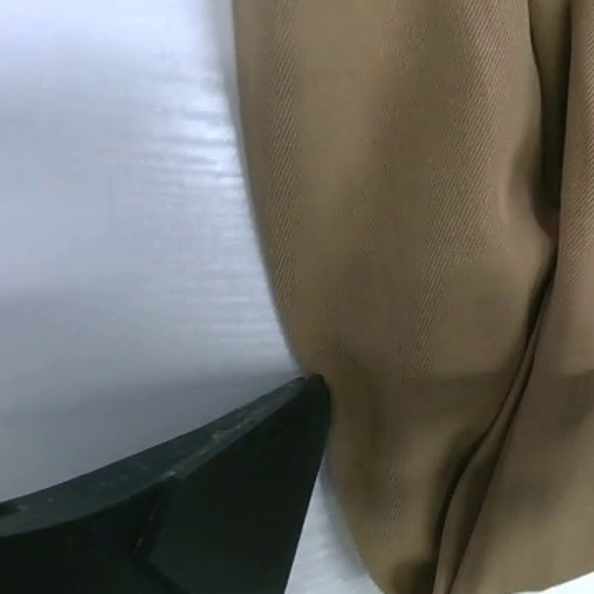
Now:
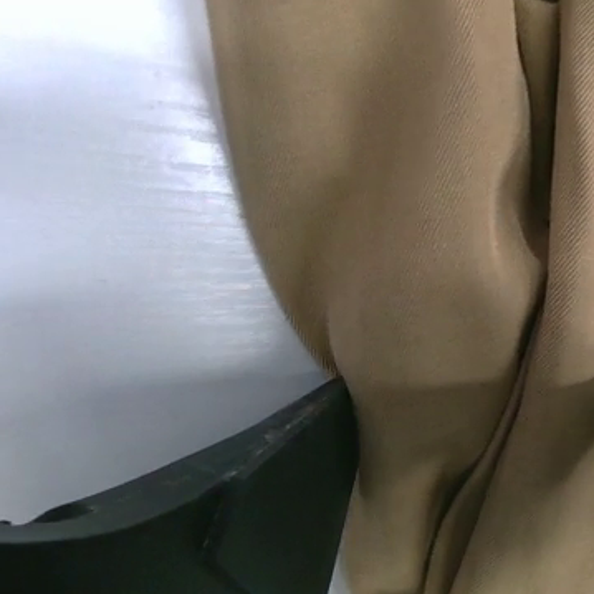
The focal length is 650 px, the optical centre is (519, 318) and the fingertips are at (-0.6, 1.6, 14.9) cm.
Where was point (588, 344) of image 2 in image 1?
out of view
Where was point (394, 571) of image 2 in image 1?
[406, 542]
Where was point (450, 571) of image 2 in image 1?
[462, 541]
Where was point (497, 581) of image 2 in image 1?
[508, 548]
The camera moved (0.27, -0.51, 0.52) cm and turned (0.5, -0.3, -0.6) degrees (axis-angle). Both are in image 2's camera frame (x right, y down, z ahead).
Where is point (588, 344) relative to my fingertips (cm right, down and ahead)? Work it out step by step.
In image 1: out of view, so can't triangulate
Depth by eye: about 13.8 cm
Right of the camera = (x - centre x) * depth / focal length = (588 - 519) * 13.8 / 650 = 1.5 cm
Down from the camera = (y - centre y) * depth / focal length = (344 - 318) * 13.8 / 650 = 0.6 cm
From the fingertips = (right, down, depth) - fingertips = (1.5, 0.6, 13.8) - (-0.6, 1.6, 14.9) = (2.1, -1.0, -1.1) cm
Between the fingers? maybe
